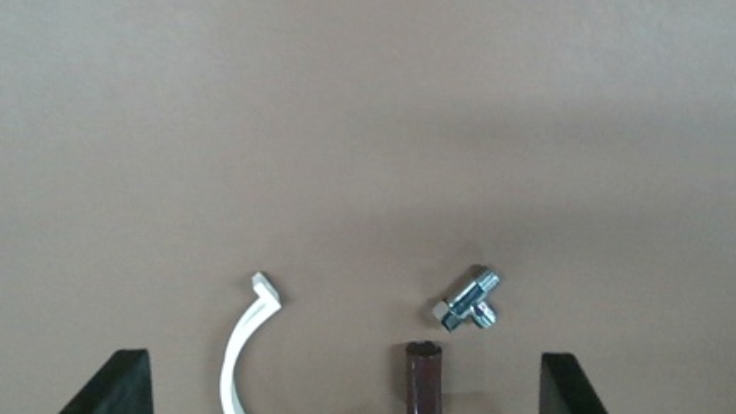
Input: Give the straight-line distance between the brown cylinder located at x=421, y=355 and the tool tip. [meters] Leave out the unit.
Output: 0.373
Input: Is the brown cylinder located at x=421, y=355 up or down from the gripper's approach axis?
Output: down
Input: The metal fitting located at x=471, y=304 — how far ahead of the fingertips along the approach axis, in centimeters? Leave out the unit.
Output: 35.2
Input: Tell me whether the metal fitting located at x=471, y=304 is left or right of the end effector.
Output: right
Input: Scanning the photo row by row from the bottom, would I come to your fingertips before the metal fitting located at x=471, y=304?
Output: yes
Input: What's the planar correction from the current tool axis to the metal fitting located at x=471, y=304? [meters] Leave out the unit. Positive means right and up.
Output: [0.076, -0.099]
